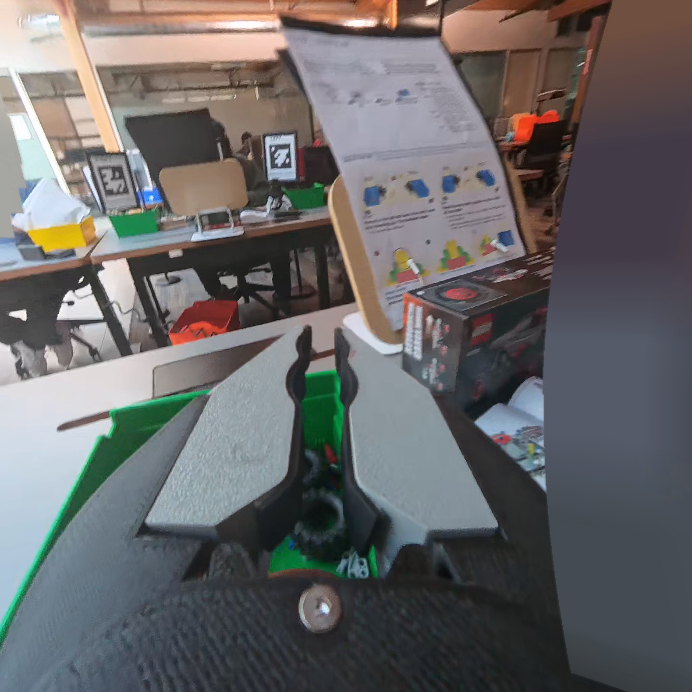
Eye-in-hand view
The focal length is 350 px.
Q1. Let me know whether the green bin at (140, 415) is farther from the camera than 0.7 meters. Reply YES or NO.
A1. NO

Q2. What's the range from the camera to the surface at (356, 193)?
A2. 0.461 meters

Q3. Farther one, the surface at (485, 331) or the wooden stand at (357, 266)?
A3. The wooden stand at (357, 266)

Q4. Distance between the surface at (485, 331) and the wooden stand at (357, 266) please
A4. 0.178 meters

Q5. Tell me the distance from the viewpoint to the surface at (302, 302).
A5. 2.665 meters

Q6. What's the range from the camera to the surface at (495, 299)?
A6. 0.376 meters

